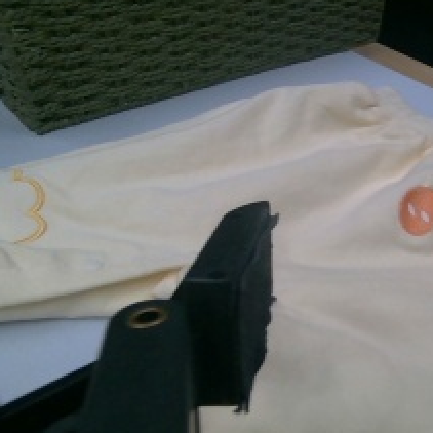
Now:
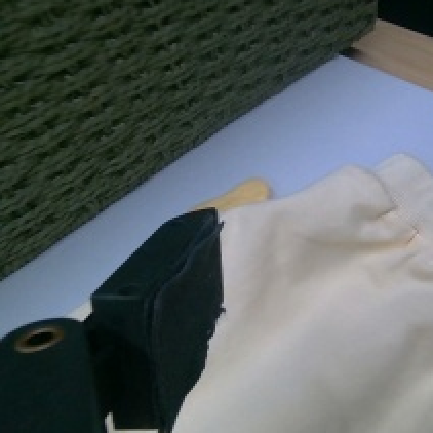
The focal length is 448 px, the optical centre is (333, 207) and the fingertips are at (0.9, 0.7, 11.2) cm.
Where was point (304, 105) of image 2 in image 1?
[324, 69]
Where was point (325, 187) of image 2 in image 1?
[339, 85]
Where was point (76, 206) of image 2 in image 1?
[177, 80]
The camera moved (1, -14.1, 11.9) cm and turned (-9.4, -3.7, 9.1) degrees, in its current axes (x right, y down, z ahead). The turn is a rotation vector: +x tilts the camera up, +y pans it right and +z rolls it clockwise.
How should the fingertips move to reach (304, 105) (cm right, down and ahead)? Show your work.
In image 1: (324, 69)
Lens distortion: small
Corrected for the turn = (324, 69) rotated by (9.4, 3.7, -9.1) degrees = (324, -15)
Shift in y = -15 - 105 = -120 px
Pixels from centre = -15 - 207 = -222 px
Depth = (focal length · move down - pixels from centre · move ahead) / shift = (448 · (-14.1) - (-222) · 11.9) / (-120) = (-6316.8 - (-2641.8)) / (-120) = -3675 / (-120) = 30.6 cm
Right of the camera = (x - centre x) · depth / focal length = (304 - 333) · 30.6 / 448 = -2.0 cm
Down from the camera = (y - centre y) · depth / focal length = (105 - 207) · 30.6 / 448 = -7.0 cm
From the fingertips = (right, down, depth) - fingertips = (-2.0, -7.0, 30.6) - (0.9, 0.7, 11.2) = (-2.9, -7.7, 19.4) cm
Between the fingers? no
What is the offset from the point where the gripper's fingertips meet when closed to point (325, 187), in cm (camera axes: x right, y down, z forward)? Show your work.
In image 1: (339, 85)
Lens distortion: small
Corrected for the turn = (339, 85) rotated by (9.4, 3.7, -9.1) degrees = (342, 0)
Shift in y = 0 - 187 = -187 px
Pixels from centre = 0 - 207 = -207 px
Depth = (focal length · move down - pixels from centre · move ahead) / shift = (448 · (-14.1) - (-207) · 11.9) / (-187) = (-6316.8 - (-2463.3)) / (-187) = -3853.5 / (-187) = 20.6 cm
Right of the camera = (x - centre x) · depth / focal length = (325 - 333) · 20.6 / 448 = -0.4 cm
Down from the camera = (y - centre y) · depth / focal length = (187 - 207) · 20.6 / 448 = -0.9 cm
From the fingertips = (right, down, depth) - fingertips = (-0.4, -0.9, 20.6) - (0.9, 0.7, 11.2) = (-1.3, -1.6, 9.4) cm
Between the fingers? no
